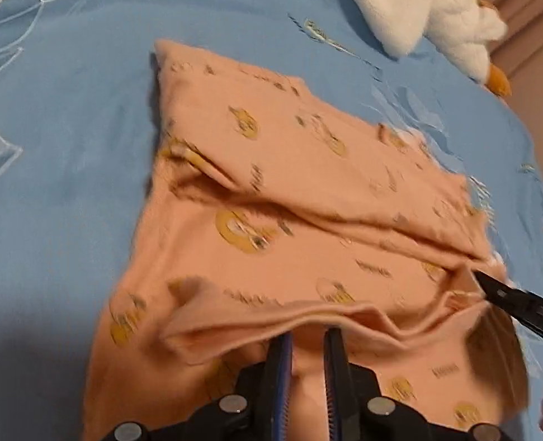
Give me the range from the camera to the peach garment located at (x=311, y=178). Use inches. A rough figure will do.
8 in
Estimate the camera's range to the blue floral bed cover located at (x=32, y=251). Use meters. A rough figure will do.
0.13 m
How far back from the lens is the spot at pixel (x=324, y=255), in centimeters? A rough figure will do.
21 cm
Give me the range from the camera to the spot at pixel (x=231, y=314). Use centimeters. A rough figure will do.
12 cm
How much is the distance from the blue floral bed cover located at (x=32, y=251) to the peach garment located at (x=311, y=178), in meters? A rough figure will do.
0.16 m
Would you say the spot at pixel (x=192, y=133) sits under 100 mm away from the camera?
No
